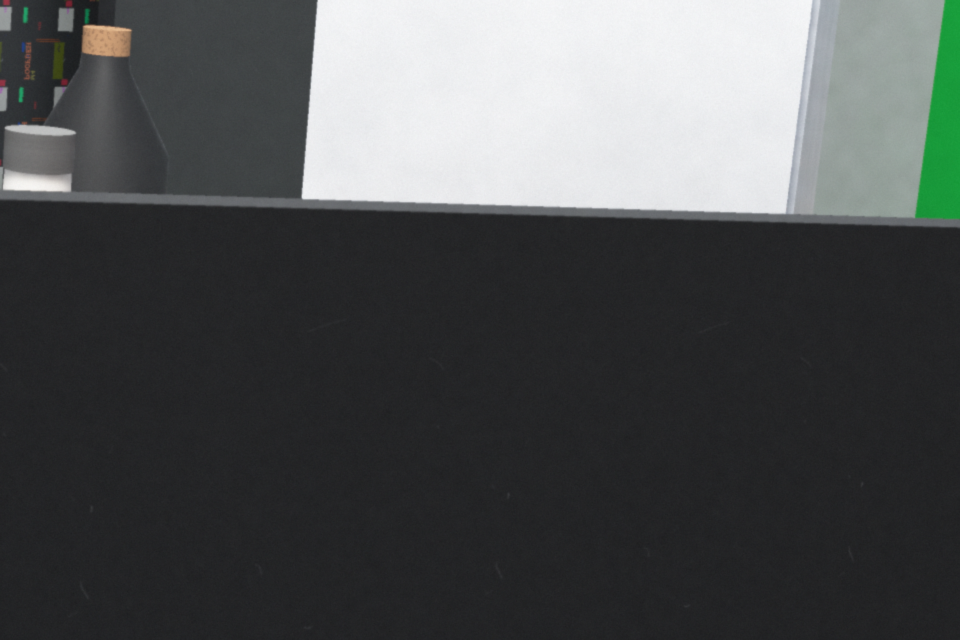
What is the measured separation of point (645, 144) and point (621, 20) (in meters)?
0.06

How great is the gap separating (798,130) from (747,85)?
3.2 centimetres

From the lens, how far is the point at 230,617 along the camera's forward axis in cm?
74.1

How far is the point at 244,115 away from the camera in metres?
4.54

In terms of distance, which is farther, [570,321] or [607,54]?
[607,54]

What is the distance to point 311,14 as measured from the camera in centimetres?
455.6

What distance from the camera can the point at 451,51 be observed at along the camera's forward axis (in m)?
1.03

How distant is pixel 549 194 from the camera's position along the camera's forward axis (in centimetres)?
103.4

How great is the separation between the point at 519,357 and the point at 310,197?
31.8cm

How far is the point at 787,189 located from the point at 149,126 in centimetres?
49.2

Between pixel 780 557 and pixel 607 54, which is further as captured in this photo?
pixel 607 54

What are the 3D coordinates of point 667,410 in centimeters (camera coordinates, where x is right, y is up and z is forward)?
(7.0, -3.4, 79.5)

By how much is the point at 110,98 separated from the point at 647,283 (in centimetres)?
63.6

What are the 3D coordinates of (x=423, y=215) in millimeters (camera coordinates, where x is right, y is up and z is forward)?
(-19, 36, 737)

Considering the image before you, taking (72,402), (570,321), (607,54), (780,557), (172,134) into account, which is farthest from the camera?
(172,134)

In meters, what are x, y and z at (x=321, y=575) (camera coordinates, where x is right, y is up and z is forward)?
(-0.056, -0.090, 0.751)

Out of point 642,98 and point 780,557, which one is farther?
point 642,98

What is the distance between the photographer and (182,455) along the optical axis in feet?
2.36

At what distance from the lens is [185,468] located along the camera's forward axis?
2.368 ft

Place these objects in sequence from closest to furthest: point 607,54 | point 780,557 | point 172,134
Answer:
point 780,557
point 607,54
point 172,134

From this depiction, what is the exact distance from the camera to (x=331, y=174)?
105.4 cm

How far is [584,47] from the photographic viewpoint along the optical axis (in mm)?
1018

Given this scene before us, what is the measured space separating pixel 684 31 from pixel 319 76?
0.590 ft
